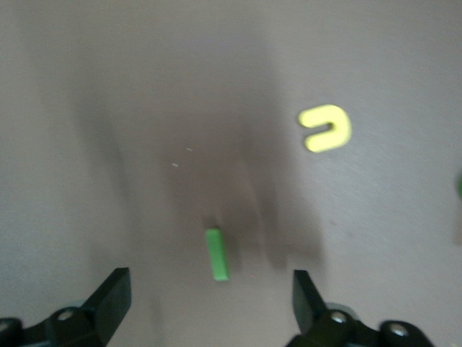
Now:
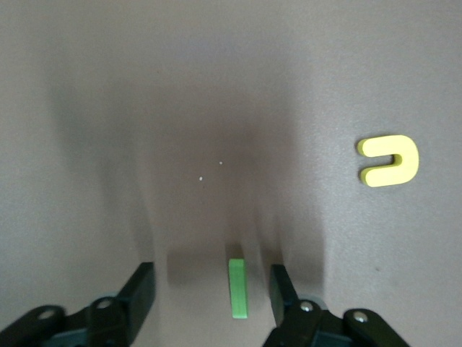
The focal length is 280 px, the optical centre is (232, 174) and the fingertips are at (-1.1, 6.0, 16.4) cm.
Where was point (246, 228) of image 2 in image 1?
[217, 201]
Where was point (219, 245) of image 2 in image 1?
[196, 218]
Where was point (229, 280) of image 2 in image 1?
[208, 247]
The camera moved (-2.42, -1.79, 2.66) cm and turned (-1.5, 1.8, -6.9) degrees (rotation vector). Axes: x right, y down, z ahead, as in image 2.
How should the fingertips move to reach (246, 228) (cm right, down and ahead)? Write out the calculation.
Same point in image 1: (217, 201)
Lens distortion: small
Corrected for the turn = (217, 201) rotated by (1.5, -1.8, 6.9) degrees = (206, 191)
Parallax in x = 206 - 246 = -40 px
Pixels from centre = 206 - 232 = -26 px
Depth = (focal length * move right - pixels from centre * move ahead) / parallax = (280 * (-2.42) - (-26) * 2.66) / (-40) = (-677.6 - (-69.16)) / (-40) = -608.44 / (-40) = 15.2 cm
Right of the camera = (x - centre x) * depth / focal length = (246 - 232) * 15.2 / 280 = 0.8 cm
Down from the camera = (y - centre y) * depth / focal length = (228 - 174) * 15.2 / 280 = 2.9 cm
From the fingertips = (right, down, depth) - fingertips = (0.8, 2.9, 15.2) - (-1.1, 6.0, 16.4) = (1.9, -3.1, -1.2) cm
Between the fingers? no
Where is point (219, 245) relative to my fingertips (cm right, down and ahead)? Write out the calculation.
Same point in image 1: (196, 218)
Lens distortion: small
Corrected for the turn = (196, 218) rotated by (1.5, -1.8, 6.9) degrees = (183, 206)
Parallax in y = 206 - 245 = -39 px
Pixels from centre = 206 - 174 = 32 px
Depth = (focal length * move down - pixels from centre * move ahead) / parallax = (280 * (-1.79) - 32 * 2.66) / (-39) = (-501.2 - 85.12) / (-39) = -586.32 / (-39) = 15.0 cm
Right of the camera = (x - centre x) * depth / focal length = (219 - 232) * 15.0 / 280 = -0.7 cm
Down from the camera = (y - centre y) * depth / focal length = (245 - 174) * 15.0 / 280 = 3.8 cm
From the fingertips = (right, down, depth) - fingertips = (-0.7, 3.8, 15.0) - (-1.1, 6.0, 16.4) = (0.4, -2.2, -1.4) cm
Between the fingers? no
